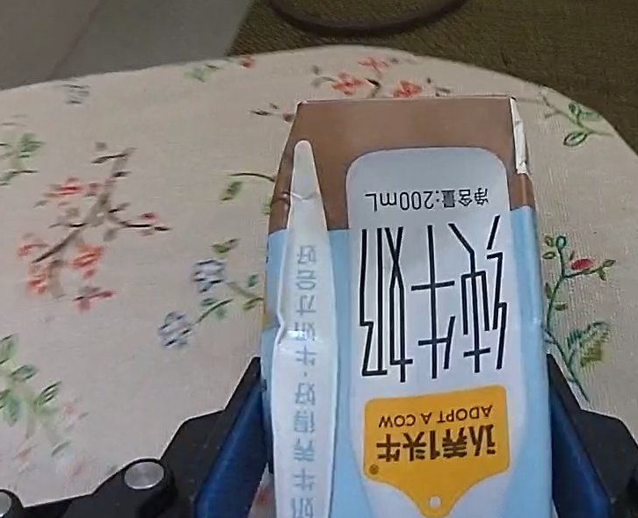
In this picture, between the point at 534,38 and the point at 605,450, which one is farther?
the point at 534,38

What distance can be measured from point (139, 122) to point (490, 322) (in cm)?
14.1

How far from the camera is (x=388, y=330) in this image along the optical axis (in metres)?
0.101

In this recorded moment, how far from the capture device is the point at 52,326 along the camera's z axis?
0.508 ft

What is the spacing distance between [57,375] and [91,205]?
5.6 centimetres

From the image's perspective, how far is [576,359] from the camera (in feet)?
0.421

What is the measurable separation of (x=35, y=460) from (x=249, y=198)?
104 millimetres

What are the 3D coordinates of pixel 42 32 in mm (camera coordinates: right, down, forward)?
(-372, -286, 598)

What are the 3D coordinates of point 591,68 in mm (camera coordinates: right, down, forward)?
(273, -195, 477)

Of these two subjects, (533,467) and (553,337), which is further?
(553,337)

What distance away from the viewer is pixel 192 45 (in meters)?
0.604

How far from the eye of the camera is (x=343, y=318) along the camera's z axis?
104 mm

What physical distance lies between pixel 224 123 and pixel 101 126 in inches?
1.94

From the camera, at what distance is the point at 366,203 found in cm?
11.3

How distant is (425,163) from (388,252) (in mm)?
22

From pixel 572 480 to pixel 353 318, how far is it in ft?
0.165

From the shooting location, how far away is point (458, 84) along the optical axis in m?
0.175

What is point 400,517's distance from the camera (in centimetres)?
8.5

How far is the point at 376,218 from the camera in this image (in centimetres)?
11.1

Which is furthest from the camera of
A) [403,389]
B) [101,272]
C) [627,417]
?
[101,272]

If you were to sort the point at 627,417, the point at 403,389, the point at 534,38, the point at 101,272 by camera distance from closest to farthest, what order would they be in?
the point at 403,389
the point at 627,417
the point at 101,272
the point at 534,38

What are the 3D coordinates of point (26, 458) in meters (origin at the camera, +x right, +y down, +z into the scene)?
(-0.090, 0.060, 0.139)

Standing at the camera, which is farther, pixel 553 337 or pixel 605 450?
pixel 553 337
